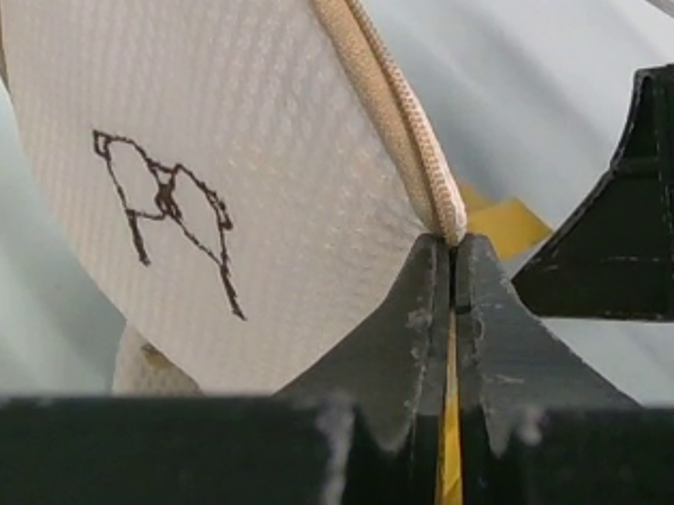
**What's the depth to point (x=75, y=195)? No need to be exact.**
22 cm from the camera.

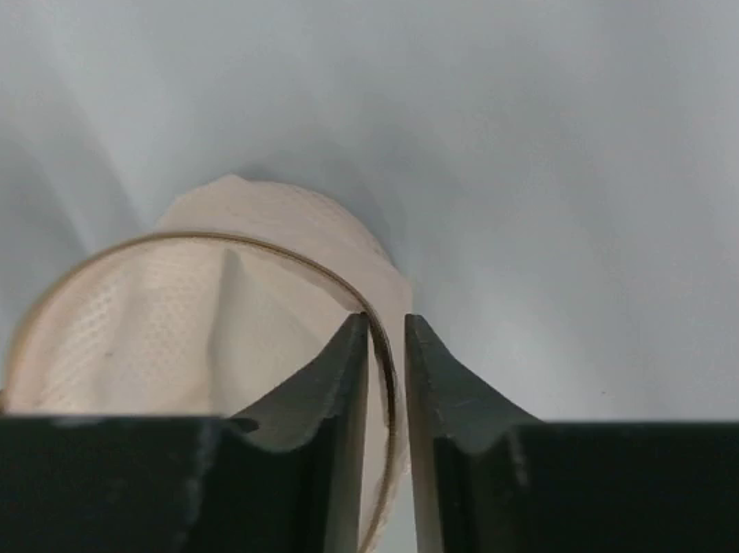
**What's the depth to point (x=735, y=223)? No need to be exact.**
21 cm from the camera.

